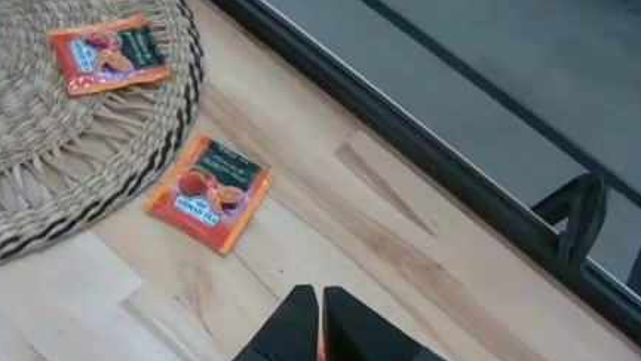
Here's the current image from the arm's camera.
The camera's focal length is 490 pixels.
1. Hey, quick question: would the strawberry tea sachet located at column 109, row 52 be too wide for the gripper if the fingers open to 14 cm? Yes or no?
no
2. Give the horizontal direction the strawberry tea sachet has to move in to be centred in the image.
right
